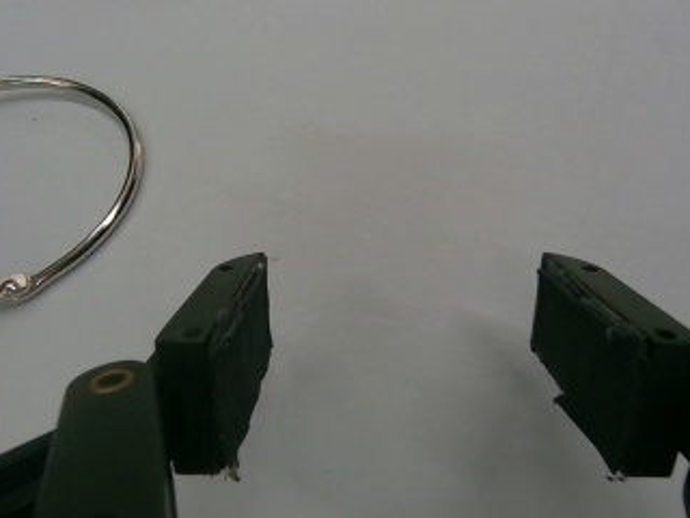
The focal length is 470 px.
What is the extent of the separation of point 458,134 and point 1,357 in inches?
5.70

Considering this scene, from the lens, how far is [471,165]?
0.482 feet

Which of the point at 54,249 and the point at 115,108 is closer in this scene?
the point at 54,249

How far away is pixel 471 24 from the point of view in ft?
0.588

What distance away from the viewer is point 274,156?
0.495 ft

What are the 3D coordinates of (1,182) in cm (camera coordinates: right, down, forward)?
(-10.7, -2.4, 14.9)

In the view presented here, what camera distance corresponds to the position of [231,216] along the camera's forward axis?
5.53 inches

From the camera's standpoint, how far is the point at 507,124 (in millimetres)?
155

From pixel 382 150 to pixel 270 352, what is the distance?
0.074 meters

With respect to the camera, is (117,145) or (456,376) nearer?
(456,376)

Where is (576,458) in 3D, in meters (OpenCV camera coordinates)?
(0.054, 0.046, 0.106)

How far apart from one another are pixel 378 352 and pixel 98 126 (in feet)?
0.397

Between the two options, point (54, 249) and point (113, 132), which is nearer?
point (54, 249)

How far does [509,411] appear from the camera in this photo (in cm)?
11.1

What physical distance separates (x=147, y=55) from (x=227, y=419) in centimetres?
15.5

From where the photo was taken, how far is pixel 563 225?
0.445 ft

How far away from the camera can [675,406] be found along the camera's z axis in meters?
0.064
